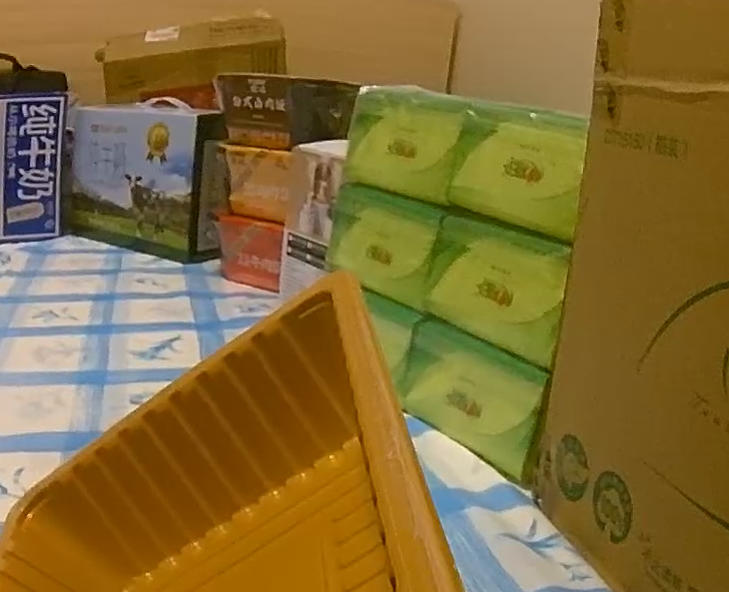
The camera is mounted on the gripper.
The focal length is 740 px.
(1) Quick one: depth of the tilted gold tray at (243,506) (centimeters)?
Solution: 34.1
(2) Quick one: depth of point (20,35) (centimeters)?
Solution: 166.6
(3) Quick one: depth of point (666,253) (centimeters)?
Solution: 34.3
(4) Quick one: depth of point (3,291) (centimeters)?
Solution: 81.5
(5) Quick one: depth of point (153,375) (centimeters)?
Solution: 61.5
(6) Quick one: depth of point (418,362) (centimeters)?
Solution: 57.5
